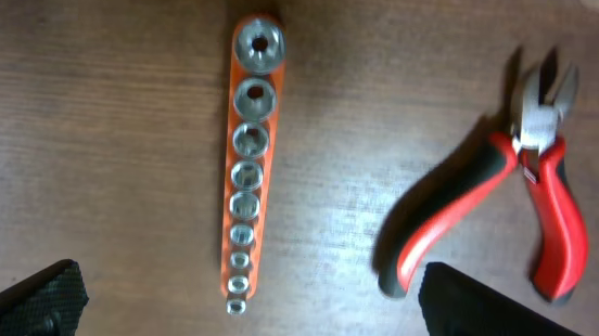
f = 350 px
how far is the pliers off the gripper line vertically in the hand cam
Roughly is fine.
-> up: 2 centimeters
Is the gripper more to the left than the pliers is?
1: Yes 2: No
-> 1
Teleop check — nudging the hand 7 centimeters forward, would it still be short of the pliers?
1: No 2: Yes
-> 1
